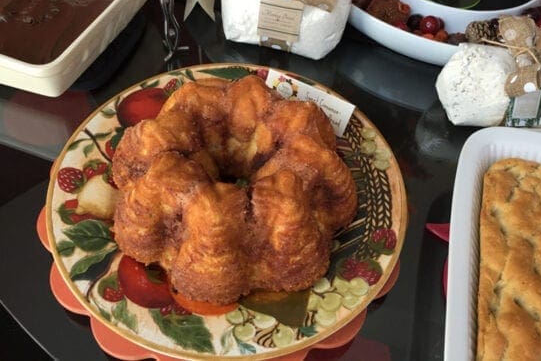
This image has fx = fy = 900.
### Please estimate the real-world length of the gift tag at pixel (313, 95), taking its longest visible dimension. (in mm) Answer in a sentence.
Measured along its longest side, the gift tag at pixel (313, 95) is about 101 millimeters.

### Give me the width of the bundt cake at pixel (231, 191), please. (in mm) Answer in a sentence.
The bundt cake at pixel (231, 191) is roughly 223 millimeters across.

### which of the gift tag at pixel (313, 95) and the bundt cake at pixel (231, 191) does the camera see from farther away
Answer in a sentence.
Comparing the bundt cake at pixel (231, 191) and the gift tag at pixel (313, 95), the more distant object is the gift tag.

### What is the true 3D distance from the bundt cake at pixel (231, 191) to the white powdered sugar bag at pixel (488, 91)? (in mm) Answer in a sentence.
The 3D distance between the bundt cake at pixel (231, 191) and the white powdered sugar bag at pixel (488, 91) comes to 329 millimeters.

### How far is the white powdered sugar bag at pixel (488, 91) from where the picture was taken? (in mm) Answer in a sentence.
The camera sees the white powdered sugar bag at pixel (488, 91) at a depth of 975 millimeters.

